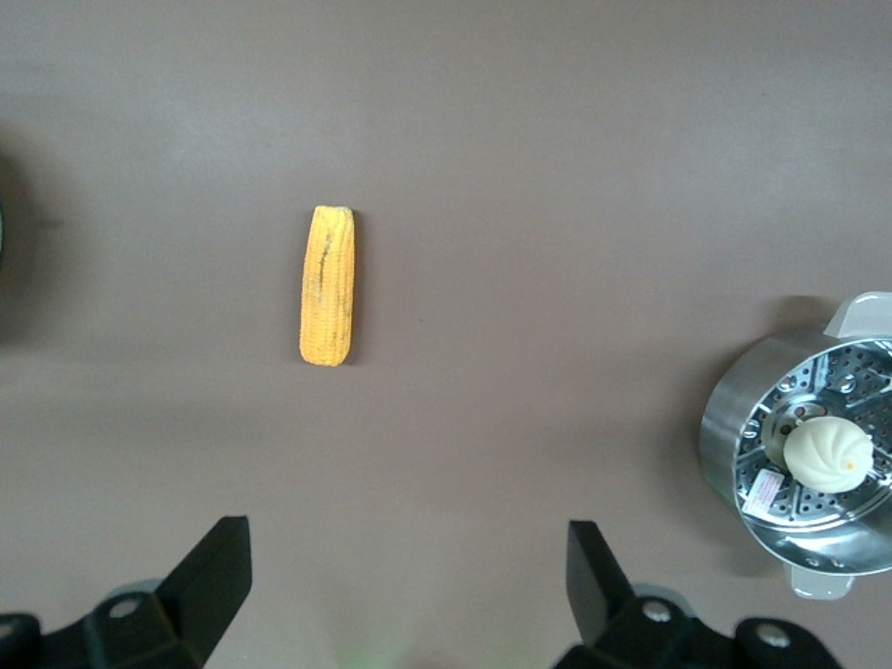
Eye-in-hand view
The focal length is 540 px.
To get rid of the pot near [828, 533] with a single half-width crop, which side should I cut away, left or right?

right

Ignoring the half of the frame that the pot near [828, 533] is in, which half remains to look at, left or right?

left

